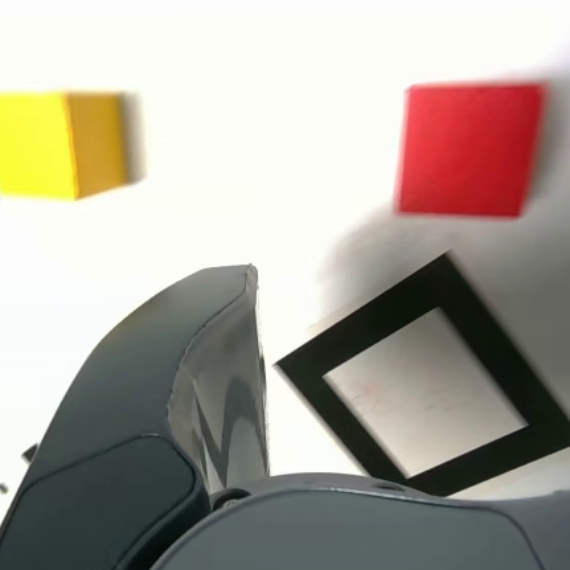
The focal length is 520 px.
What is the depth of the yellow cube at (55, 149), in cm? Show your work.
Real size ~ 3.8 cm
Endpoints: (54, 94), (56, 197)
Apparent size = sqrt((56 - 54)**2 + (197 - 94)**2) = 103 px
Depth = focal length * real size / apparent size = 520 * 3.8 / 103 = 19.2 cm
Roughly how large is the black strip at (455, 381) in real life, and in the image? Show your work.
Real size ~ 9.4 cm
Endpoints: (355, 456), (511, 341)
Apparent size = sqrt((511 - 355)**2 + (456 - 341)**2) = 194 px
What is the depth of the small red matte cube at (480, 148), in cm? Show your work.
Real size ~ 4.1 cm
Endpoints: (403, 144), (534, 152)
Apparent size = sqrt((534 - 403)**2 + (152 - 144)**2) = 131 px
Depth = focal length * real size / apparent size = 520 * 4.1 / 131 = 16.3 cm
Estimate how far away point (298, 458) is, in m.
0.27
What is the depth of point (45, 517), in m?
0.07
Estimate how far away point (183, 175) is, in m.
0.23
